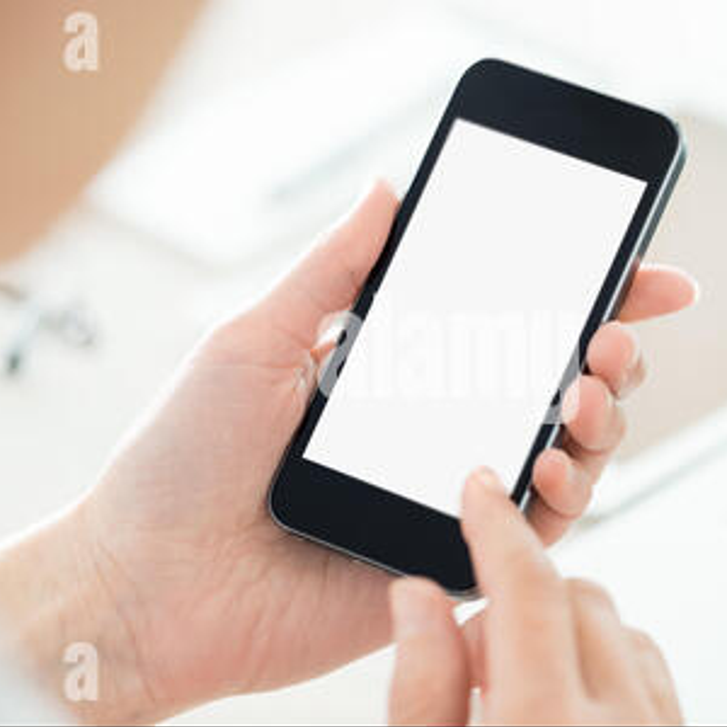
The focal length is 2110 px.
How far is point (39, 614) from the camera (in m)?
0.499
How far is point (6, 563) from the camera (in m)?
0.502
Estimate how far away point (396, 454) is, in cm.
48.2
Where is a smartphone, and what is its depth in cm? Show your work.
Position in the image: (476, 318)
Endpoints: (345, 551), (597, 95)
Apparent size = √((597 − 345)² + (551 − 95)²) = 521 px
True size ≈ 12.0 cm
Distance from the camera = focal length × true size ÷ apparent size = 2110 × 12.0 ÷ 521 = 48.6 cm
